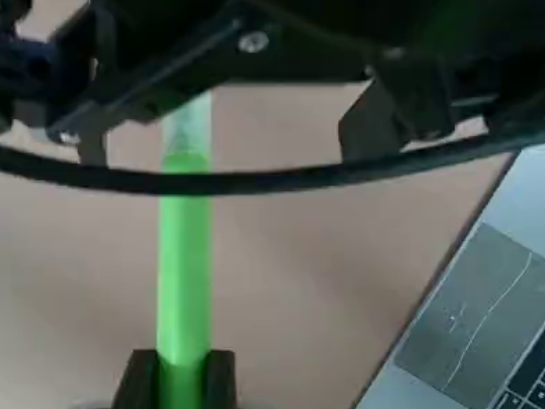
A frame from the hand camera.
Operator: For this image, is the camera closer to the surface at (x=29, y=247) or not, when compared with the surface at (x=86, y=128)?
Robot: nope
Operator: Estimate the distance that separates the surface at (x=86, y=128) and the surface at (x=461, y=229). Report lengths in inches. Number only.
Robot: 15.1
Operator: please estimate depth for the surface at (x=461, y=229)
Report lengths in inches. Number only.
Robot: 17.9
